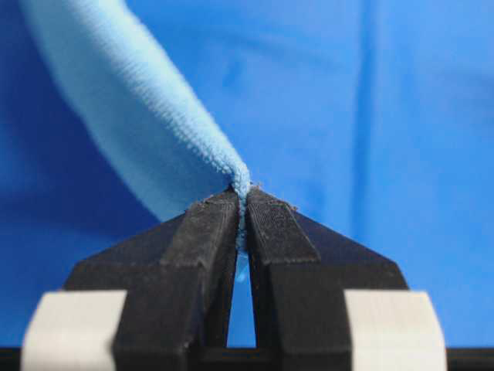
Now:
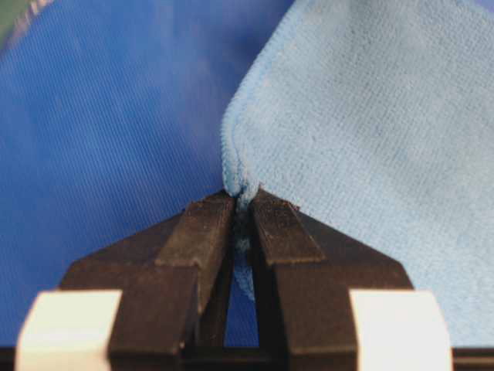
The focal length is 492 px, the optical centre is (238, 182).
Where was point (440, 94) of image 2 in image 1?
out of view
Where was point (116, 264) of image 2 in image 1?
on the gripper
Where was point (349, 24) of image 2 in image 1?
out of view
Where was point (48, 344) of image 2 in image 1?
on the gripper
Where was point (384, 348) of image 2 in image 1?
on the gripper
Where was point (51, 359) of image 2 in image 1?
on the gripper
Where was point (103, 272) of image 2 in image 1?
on the gripper
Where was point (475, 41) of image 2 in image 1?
out of view
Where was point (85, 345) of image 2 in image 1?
on the gripper
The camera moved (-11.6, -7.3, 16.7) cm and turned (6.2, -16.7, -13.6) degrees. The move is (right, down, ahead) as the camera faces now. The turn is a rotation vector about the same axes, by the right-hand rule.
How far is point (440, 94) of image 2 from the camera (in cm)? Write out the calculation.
Match in image 1: out of view, so can't triangulate
Estimated depth ≈ 19.8 cm
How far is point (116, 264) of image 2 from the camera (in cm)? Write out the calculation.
Match in image 1: it moves with the camera, so can't triangulate
Estimated depth ≈ 10.1 cm
